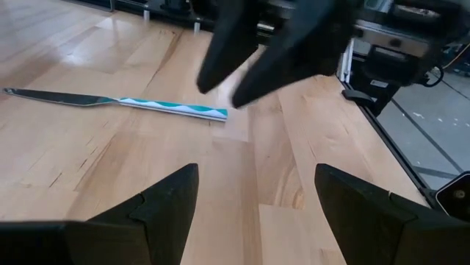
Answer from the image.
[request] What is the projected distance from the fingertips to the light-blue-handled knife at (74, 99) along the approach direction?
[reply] 0.152 meters
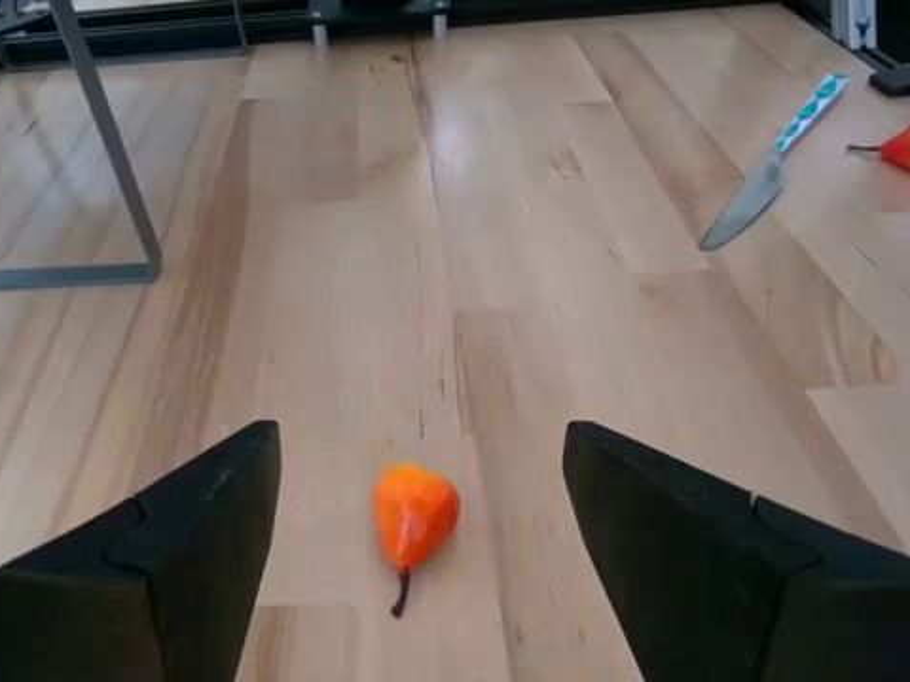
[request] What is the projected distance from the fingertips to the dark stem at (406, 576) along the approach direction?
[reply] 0.073 meters
